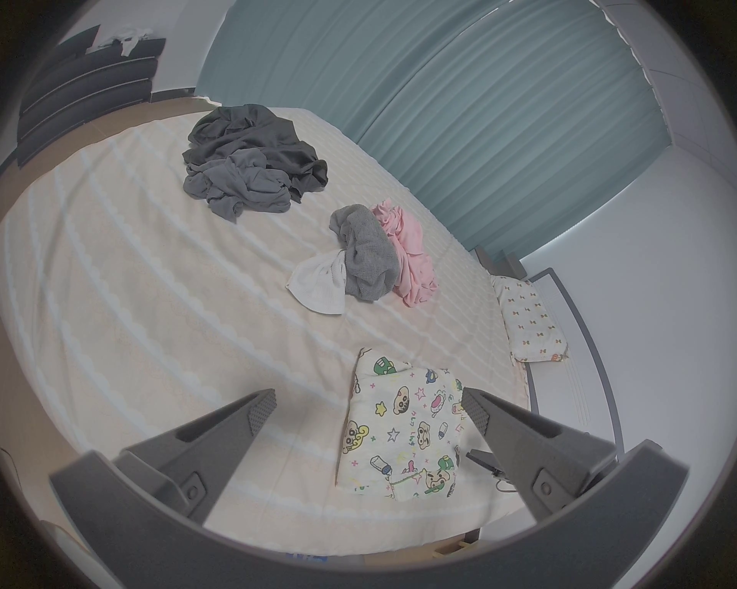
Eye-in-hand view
**Question:** How far off is the point at <456, 159> from whoever took this picture?
**Answer:** 1154 millimetres

**Question:** Is the point at <308, 153> set back farther from the camera than the point at <240, 328>? (yes/no)
**Answer:** yes

**Question:** i need the depth for the point at <408, 408>
**Answer:** 311 millimetres

**Question:** Estimate the true distance between the point at <231, 259> and the point at <490, 137>.
**Answer:** 1606 millimetres

**Question:** Is it the case that the point at <490, 137> lies farther from the camera than the point at <231, 259>? (yes/no)
**Answer:** yes

